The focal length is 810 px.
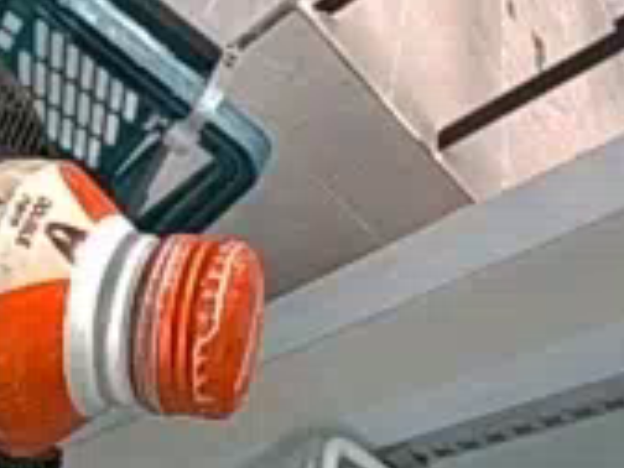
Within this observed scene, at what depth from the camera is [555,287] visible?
0.966 ft

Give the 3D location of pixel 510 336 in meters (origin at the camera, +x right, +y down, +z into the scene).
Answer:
(0.078, 0.041, 0.317)

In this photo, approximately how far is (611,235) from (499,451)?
0.453 feet

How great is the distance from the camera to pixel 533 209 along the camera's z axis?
293 millimetres

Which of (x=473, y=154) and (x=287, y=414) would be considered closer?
(x=287, y=414)

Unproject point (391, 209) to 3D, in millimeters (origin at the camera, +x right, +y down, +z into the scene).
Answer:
(117, -34, 1196)

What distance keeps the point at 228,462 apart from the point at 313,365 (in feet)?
0.345

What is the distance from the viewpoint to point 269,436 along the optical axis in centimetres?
39.6

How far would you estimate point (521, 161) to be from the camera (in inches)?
51.83

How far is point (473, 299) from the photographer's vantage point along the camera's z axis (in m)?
0.306

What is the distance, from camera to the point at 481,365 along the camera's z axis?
332 mm

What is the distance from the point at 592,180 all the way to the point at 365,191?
89.3 cm

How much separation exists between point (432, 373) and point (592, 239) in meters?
0.098

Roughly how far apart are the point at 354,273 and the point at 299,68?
0.729 meters

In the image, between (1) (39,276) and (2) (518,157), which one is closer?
(1) (39,276)

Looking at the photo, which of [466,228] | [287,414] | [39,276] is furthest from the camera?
[287,414]

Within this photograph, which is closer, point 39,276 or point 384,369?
point 39,276

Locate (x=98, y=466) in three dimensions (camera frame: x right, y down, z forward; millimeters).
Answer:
(-122, 133, 451)

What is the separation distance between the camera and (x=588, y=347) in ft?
1.030

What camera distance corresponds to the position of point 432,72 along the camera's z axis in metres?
1.183

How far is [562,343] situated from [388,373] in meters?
0.075

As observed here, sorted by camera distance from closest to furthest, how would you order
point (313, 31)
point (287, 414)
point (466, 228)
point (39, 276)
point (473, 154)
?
point (39, 276)
point (466, 228)
point (287, 414)
point (313, 31)
point (473, 154)

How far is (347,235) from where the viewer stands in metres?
1.240
